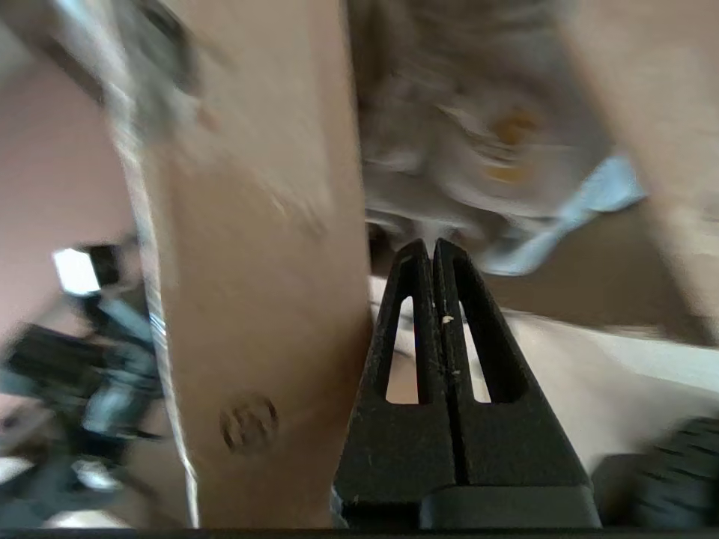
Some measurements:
Report the depth value at pixel (577, 412). (Unit: m) Round it. 0.70 metres
How much more distant than pixel (679, 518) is pixel (26, 492)? (Unit: m) Round it. 0.08 metres
Can you measure pixel (679, 518) to pixel (577, 412)? (Unit: m) Round it. 0.31 metres
So how far away from us is pixel (689, 454) in this picture? (Unit: m) Round it. 0.41 metres
Depth to pixel (97, 345), please. (Unit: m) Round it. 0.42 metres
Give me the depth of pixel (70, 403). (Unit: m) Round it. 0.42 metres
